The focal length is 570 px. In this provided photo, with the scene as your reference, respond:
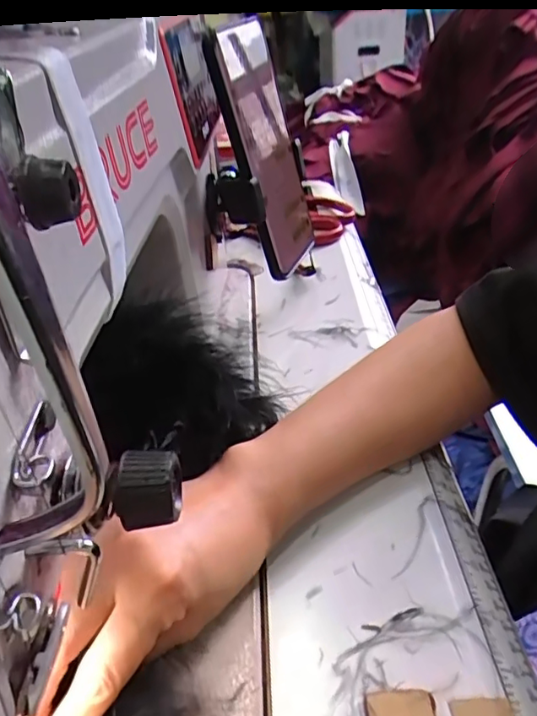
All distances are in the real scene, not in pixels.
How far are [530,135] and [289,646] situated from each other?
4.953ft

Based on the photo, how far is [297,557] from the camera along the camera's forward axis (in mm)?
278

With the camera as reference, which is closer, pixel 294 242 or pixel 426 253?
pixel 294 242

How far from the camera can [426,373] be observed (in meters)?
0.308

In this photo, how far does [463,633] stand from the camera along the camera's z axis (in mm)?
244

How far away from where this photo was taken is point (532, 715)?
0.225m

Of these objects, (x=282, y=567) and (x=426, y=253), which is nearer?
(x=282, y=567)

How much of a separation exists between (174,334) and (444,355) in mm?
148

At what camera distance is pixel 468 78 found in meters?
1.495

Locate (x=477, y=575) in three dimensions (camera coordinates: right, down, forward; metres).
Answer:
(0.101, 0.105, 0.273)

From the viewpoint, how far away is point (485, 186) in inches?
56.32

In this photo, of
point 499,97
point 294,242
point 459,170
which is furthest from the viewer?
point 459,170

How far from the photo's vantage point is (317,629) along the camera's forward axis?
248 millimetres

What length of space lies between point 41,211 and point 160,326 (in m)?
0.163

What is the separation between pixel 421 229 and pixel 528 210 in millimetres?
362

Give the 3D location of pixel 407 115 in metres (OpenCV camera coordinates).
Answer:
(0.477, -0.834, 1.940)

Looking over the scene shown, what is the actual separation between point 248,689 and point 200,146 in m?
0.291

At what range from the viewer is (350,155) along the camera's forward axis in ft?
6.071

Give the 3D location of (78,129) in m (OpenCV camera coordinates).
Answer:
(-0.059, -0.070, 0.174)

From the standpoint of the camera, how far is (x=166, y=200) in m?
0.303

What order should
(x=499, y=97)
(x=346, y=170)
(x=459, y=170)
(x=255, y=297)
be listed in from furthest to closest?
(x=346, y=170)
(x=459, y=170)
(x=499, y=97)
(x=255, y=297)

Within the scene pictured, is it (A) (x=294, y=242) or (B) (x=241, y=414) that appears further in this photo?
(A) (x=294, y=242)

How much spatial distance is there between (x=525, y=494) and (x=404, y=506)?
0.440 metres
